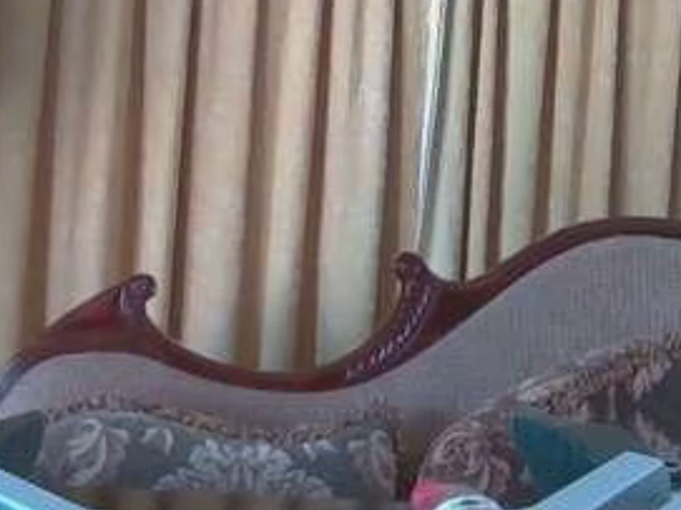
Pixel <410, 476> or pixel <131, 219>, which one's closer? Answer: pixel <410, 476>
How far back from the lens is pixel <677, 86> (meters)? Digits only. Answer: 2.80
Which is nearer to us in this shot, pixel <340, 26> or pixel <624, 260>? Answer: pixel <624, 260>
